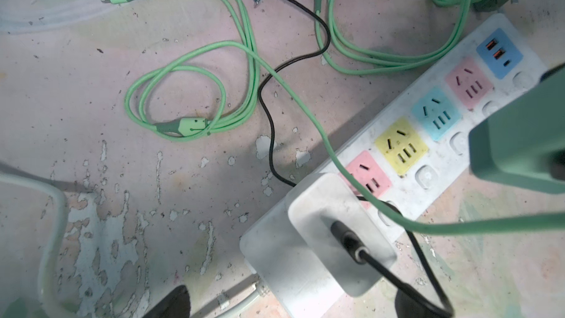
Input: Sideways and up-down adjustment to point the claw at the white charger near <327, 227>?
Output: right: 1.8 cm and up: 2.2 cm
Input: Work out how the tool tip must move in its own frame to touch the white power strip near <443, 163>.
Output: right: 12.6 cm, up: 1.8 cm and forward: 9.3 cm
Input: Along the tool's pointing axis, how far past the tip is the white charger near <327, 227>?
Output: 1.5 cm
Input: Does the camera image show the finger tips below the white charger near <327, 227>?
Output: yes
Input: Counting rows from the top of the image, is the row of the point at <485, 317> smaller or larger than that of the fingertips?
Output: larger
